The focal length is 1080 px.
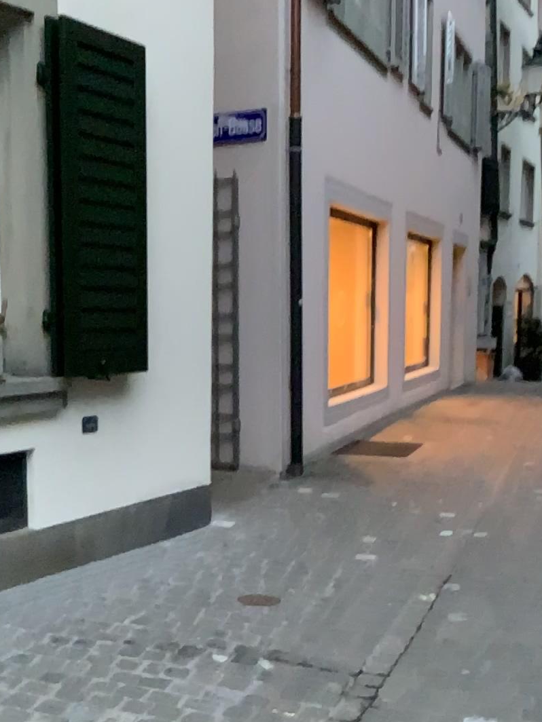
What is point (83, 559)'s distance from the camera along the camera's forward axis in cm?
475

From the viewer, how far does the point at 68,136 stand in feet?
15.4

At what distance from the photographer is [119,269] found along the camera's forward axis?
5.01 m

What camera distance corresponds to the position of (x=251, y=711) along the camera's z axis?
10.7 ft

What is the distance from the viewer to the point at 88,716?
3148 mm

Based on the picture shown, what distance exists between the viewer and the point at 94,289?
4860 mm

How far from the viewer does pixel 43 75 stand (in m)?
4.62

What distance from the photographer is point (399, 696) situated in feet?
11.1

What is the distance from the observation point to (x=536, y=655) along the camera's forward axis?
370cm
